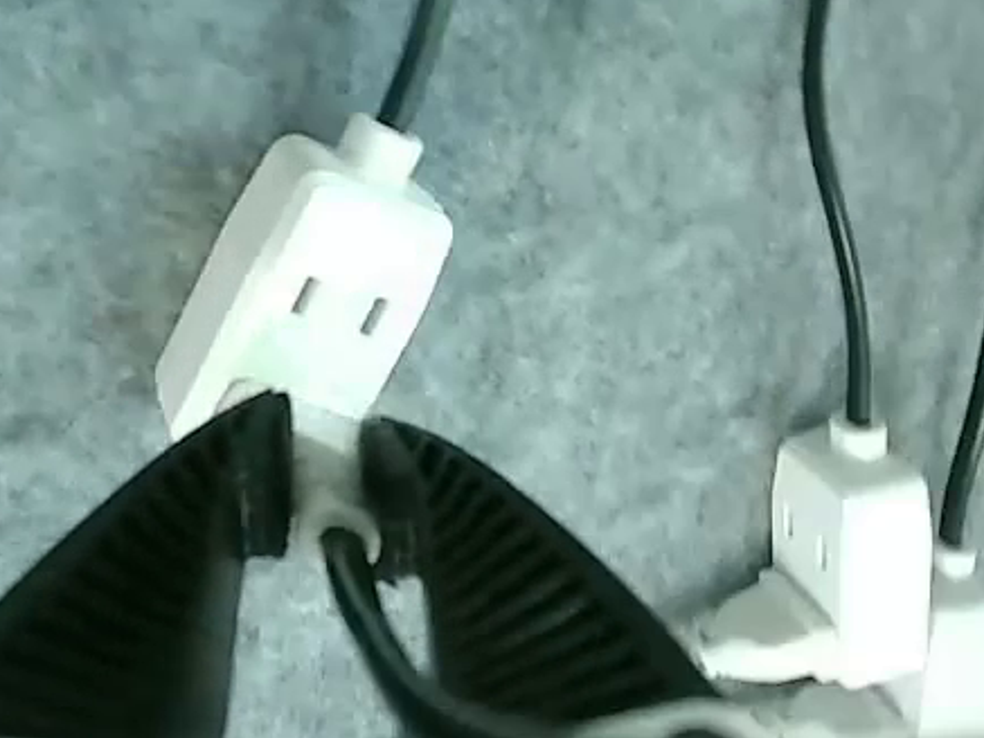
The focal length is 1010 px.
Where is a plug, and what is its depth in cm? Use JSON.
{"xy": [838, 610], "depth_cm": 19.9}
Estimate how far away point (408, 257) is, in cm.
13.8
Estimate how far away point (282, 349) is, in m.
0.138
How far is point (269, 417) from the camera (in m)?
0.120
